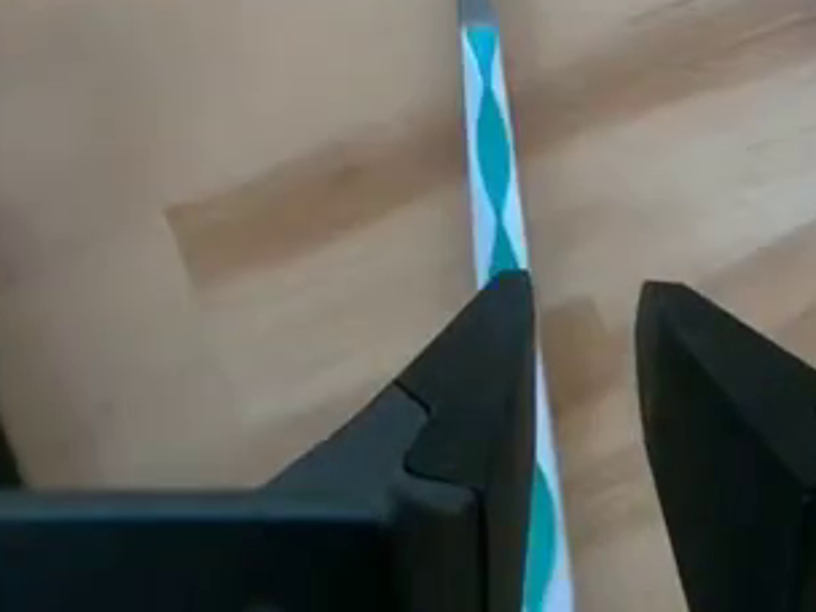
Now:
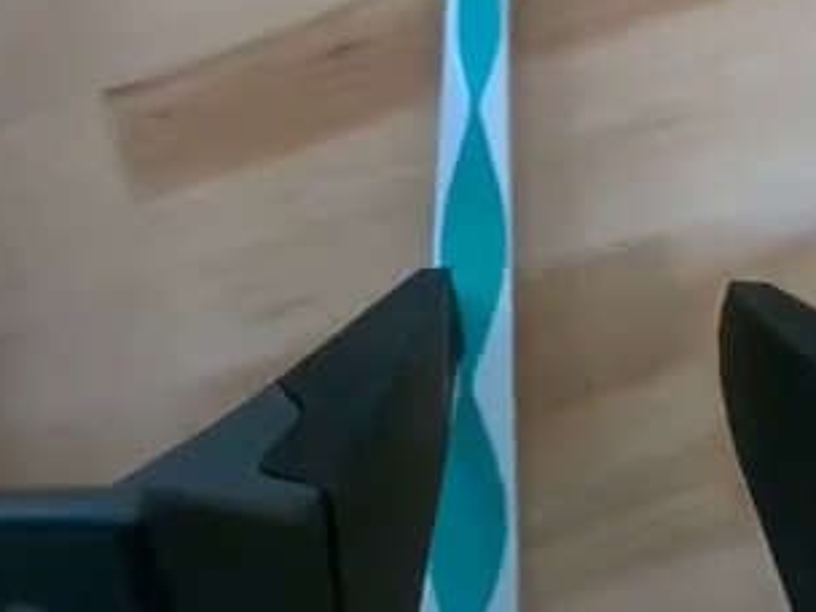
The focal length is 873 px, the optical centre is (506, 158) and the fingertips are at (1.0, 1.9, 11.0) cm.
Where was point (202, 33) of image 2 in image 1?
[239, 163]
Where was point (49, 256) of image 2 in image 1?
[132, 339]
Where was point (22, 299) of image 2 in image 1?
[114, 374]
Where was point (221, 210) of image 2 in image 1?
[261, 296]
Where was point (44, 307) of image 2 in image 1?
[130, 379]
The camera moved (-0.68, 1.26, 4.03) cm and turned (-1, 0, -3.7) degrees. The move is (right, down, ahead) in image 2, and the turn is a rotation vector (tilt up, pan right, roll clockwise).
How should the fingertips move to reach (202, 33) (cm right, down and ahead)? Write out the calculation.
Match in image 1: (239, 163)
Lens distortion: small
Without the rotation = (239, 163) rotated by (1, 0, 3.7) degrees = (240, 131)
Parallax in y = 131 - 33 = 98 px
Pixels from centre = 131 - 158 = -27 px
Depth = (focal length * move down - pixels from centre * move ahead) / parallax = (873 * 1.26 - (-27) * 4.03) / 98 = (1099.98 - (-108.81)) / 98 = 1208.79 / 98 = 12.3 cm
Right of the camera = (x - centre x) * depth / focal length = (202 - 506) * 12.3 / 873 = -4.3 cm
Down from the camera = (y - centre y) * depth / focal length = (33 - 158) * 12.3 / 873 = -1.8 cm
Offset = (right, down, depth) - fingertips = (-4.3, -1.8, 12.3) - (1.0, 1.9, 11.0) = (-5.3, -3.7, 1.3) cm
Is that point where the fingertips would close? no
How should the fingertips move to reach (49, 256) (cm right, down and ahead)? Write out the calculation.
Match in image 1: (132, 339)
Lens distortion: small
Without the rotation = (132, 339) rotated by (1, 0, 3.7) degrees = (123, 299)
Parallax in x = 123 - 49 = 74 px
Pixels from centre = 123 - 506 = -383 px
Depth = (focal length * move right - pixels from centre * move ahead) / parallax = (873 * (-0.68) - (-383) * 4.03) / 74 = (-593.64 - (-1543.49)) / 74 = 949.85 / 74 = 12.8 cm
Right of the camera = (x - centre x) * depth / focal length = (49 - 506) * 12.8 / 873 = -6.7 cm
Down from the camera = (y - centre y) * depth / focal length = (256 - 158) * 12.8 / 873 = 1.4 cm
Offset = (right, down, depth) - fingertips = (-6.7, 1.4, 12.8) - (1.0, 1.9, 11.0) = (-7.7, -0.5, 1.8) cm
Is that point where the fingertips would close? no
